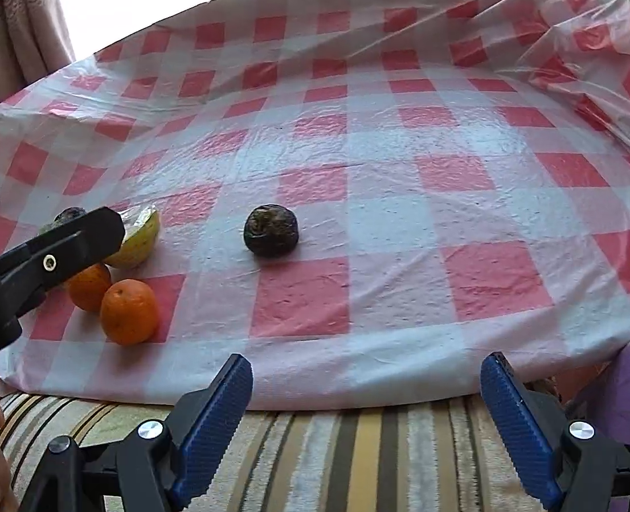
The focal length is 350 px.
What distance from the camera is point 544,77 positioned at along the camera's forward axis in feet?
1.158

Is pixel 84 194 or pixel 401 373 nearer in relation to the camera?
pixel 401 373

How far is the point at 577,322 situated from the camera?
0.479ft

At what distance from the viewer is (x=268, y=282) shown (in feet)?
0.698

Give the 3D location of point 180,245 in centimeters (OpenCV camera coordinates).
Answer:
(-10.4, -0.9, 25.7)

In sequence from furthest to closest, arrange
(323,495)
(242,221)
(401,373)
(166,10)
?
1. (166,10)
2. (242,221)
3. (401,373)
4. (323,495)

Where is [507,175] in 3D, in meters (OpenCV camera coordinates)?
(0.150, -0.066, 0.243)

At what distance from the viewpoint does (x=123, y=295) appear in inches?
7.30

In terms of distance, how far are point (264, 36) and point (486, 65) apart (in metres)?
0.371

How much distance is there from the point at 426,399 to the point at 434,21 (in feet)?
1.820

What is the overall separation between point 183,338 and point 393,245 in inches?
5.50

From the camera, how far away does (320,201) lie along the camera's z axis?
25.7 cm

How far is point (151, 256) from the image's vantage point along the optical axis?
0.841ft

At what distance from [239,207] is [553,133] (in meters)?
0.312

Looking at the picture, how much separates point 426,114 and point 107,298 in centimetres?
33.6

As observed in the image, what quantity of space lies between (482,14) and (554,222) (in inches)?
16.80

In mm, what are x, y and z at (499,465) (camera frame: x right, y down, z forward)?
(74, 88, 113)

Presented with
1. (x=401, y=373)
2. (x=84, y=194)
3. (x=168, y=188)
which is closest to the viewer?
(x=401, y=373)

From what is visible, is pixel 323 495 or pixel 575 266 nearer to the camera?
pixel 323 495

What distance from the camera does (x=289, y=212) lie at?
0.227m

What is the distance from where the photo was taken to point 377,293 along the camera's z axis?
0.621 feet

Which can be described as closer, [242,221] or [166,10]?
[242,221]

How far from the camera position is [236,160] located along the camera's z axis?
335 mm
